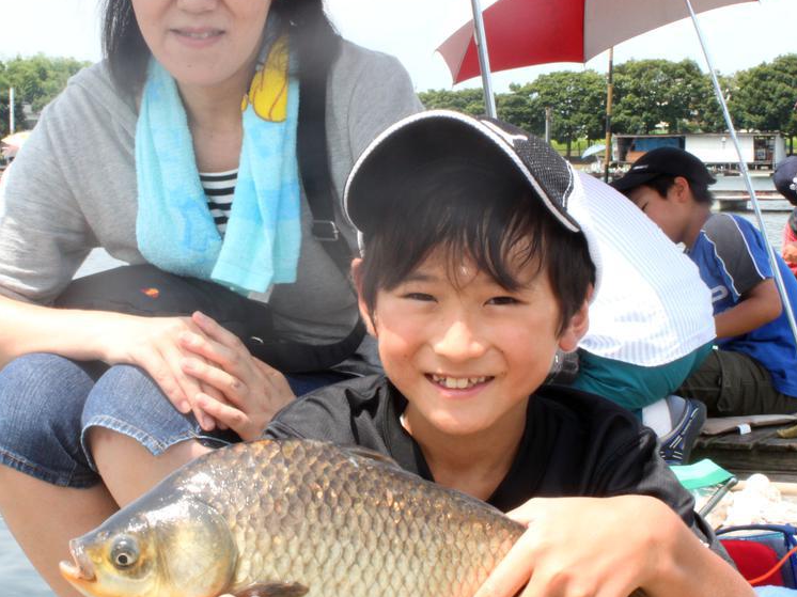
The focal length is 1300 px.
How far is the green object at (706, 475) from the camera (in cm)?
437.1
